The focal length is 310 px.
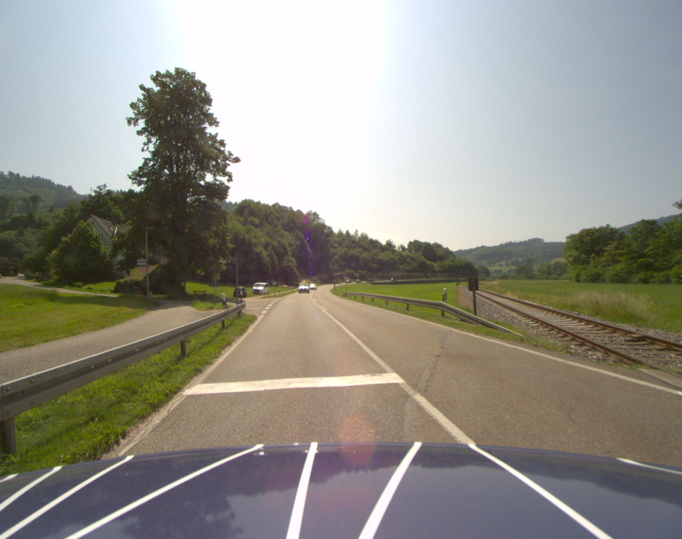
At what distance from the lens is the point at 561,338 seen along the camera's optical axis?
9.71 metres

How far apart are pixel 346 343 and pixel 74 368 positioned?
6133 mm

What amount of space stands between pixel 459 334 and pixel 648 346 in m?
4.36

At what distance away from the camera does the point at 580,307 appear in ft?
58.4

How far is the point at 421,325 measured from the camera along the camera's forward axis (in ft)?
37.5

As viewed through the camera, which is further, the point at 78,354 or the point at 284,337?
the point at 284,337

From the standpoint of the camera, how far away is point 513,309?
20491 mm

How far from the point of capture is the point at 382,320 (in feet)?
43.5

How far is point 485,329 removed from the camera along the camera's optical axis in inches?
378

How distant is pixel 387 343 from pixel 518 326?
6.86 meters

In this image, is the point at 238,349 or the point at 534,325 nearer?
the point at 238,349

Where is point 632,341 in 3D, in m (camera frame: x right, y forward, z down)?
(7.47, 8.58, 1.91)

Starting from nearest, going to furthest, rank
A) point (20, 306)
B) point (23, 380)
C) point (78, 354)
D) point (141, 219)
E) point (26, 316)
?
1. point (23, 380)
2. point (78, 354)
3. point (26, 316)
4. point (20, 306)
5. point (141, 219)

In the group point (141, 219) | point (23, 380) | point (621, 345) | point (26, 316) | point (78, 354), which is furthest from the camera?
point (141, 219)

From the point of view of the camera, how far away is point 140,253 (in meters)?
33.1

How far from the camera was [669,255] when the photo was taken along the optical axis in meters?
65.7

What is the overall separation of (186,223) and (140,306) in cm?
1658

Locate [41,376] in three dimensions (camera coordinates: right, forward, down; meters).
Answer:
(-5.27, 4.81, 1.86)

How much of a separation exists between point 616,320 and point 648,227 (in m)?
80.9

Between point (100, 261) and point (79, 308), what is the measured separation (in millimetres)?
50008

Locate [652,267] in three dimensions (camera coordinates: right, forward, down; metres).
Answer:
(64.47, 70.63, -0.02)

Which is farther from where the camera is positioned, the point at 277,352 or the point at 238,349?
the point at 238,349

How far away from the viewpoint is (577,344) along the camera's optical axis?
867 centimetres
